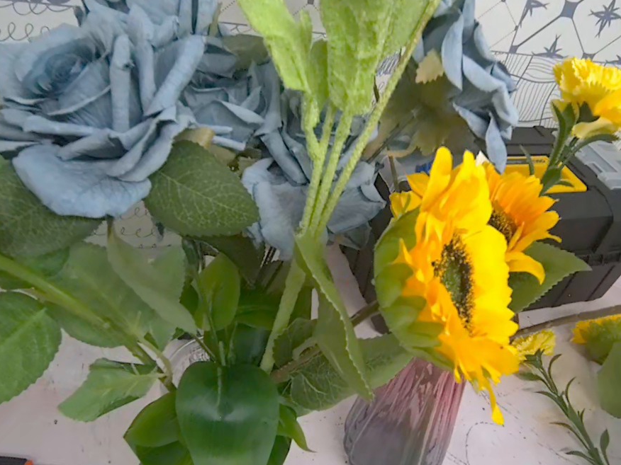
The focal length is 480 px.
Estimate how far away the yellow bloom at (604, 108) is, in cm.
29.1
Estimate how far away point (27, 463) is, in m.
0.408
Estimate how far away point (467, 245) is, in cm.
20.5
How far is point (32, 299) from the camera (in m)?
0.177
